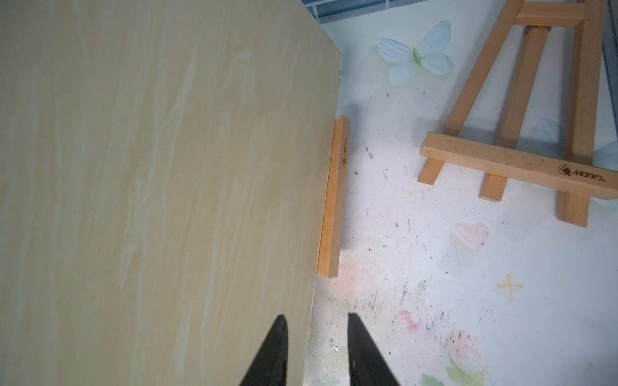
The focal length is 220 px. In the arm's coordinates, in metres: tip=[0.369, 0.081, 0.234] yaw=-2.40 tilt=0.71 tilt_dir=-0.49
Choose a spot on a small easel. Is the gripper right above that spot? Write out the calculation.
Small easel: pixel (512, 160)
Spot straight below the gripper: (356, 272)
Error right in the image ~ 0.178 m
Error up in the image ~ 0.122 m
Image right, in the arm's axes = (cos(yaw), sin(yaw)) = (cos(-2.40), sin(-2.40)) = (-0.737, -0.675)
Image up, in the arm's axes = (-sin(yaw), cos(yaw)) = (0.675, -0.737)
Move = error right * image right + error up * image up = 0.178 * (-0.737, -0.675) + 0.122 * (0.675, -0.737) = (-0.049, -0.210) m
New position = tip + move = (0.369, 0.081) + (-0.049, -0.210) = (0.320, -0.129) m
Distance to move = sqrt((-0.049)**2 + (-0.210)**2) = 0.216 m
Lined up (within 0.02 m)? 0.216 >= 0.02, so no
